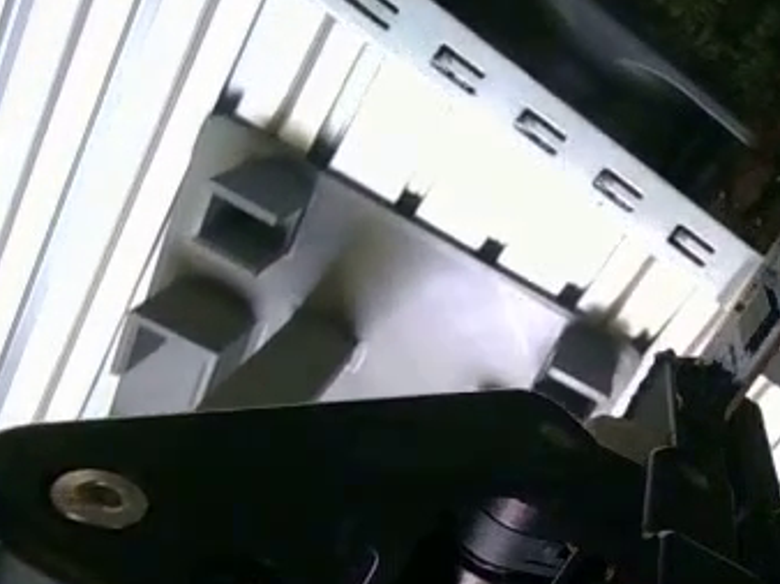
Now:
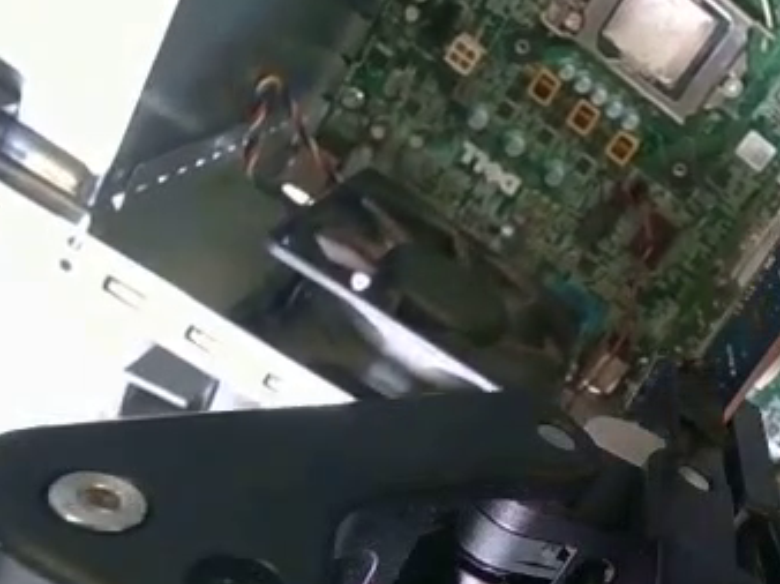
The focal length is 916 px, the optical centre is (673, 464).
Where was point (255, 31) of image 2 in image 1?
out of view
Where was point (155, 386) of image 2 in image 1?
[241, 198]
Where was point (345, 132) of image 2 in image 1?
out of view
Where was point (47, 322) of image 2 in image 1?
[113, 144]
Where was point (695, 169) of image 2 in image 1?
out of view
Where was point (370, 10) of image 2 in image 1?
out of view
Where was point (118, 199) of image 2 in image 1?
out of view
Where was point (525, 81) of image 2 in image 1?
out of view
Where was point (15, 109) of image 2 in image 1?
out of view
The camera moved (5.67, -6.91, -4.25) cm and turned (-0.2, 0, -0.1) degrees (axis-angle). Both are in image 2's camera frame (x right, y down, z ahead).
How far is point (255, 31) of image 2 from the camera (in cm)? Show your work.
Same point in image 1: out of view, so can't triangulate
Depth ≈ 26.6 cm
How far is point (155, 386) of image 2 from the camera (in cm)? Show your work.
Same point in image 1: (241, 198)
Lens distortion: small
Without the rotation = (241, 198) rotated by (0.2, 0, 0.1) degrees = (241, 194)
Parallax in y = 194 - 386 = -192 px
Pixels from centre = 194 - 464 = -270 px
Depth = (focal length · move down - pixels from centre · move ahead) / parallax = (916 · (-6.91) - (-270) · (-4.25)) / (-192) = (-6329.56 - 1147.5) / (-192) = -7477.06 / (-192) = 38.9 cm
